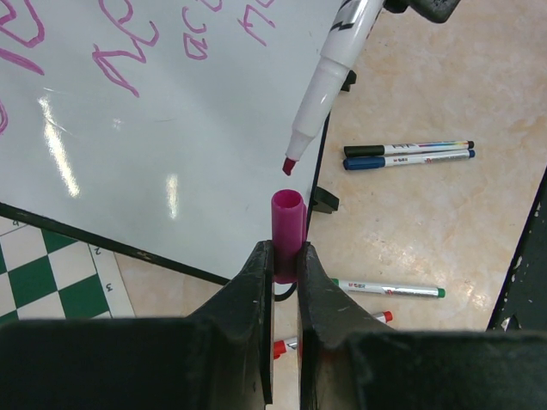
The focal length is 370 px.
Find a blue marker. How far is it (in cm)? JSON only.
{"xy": [355, 163], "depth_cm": 38.0}
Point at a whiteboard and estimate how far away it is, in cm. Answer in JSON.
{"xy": [105, 107], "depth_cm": 21.6}
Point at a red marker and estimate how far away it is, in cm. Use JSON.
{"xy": [285, 345], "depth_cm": 32.0}
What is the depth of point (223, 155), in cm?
27.8
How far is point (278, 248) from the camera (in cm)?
13.5
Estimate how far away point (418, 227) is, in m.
0.37
